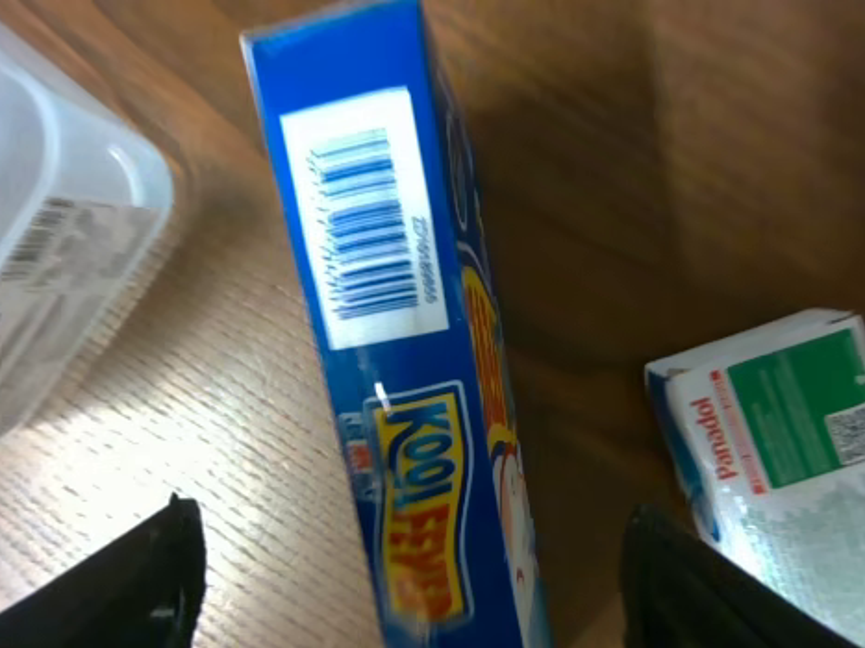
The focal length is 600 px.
delta to the blue Kool Fever box at [401, 334] (gripper frame) ... 0.1 centimetres left; 3.5 centimetres up; 0.6 centimetres forward.
